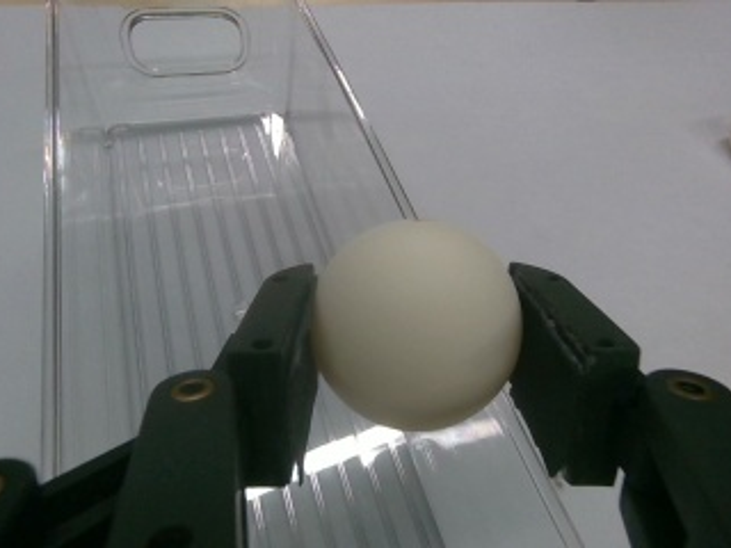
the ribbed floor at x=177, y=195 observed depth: 0.235 metres.
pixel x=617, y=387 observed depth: 0.071 metres.
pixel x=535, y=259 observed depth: 0.249 metres.
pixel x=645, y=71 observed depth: 0.376 metres.
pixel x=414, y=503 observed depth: 0.173 metres.
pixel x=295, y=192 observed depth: 0.248 metres.
